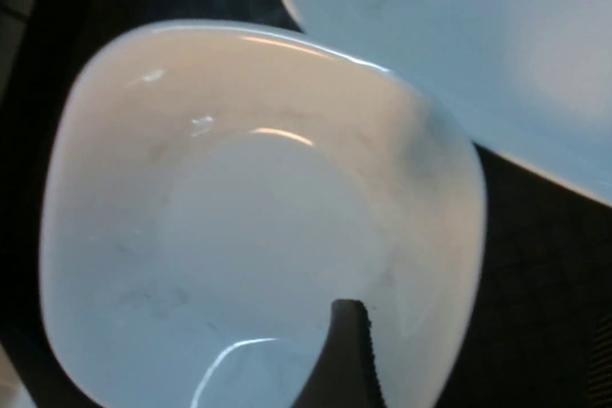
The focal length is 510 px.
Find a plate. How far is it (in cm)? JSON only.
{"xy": [266, 186], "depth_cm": 17.4}
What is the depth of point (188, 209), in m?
0.176
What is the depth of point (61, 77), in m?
0.177
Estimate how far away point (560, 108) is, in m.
0.167
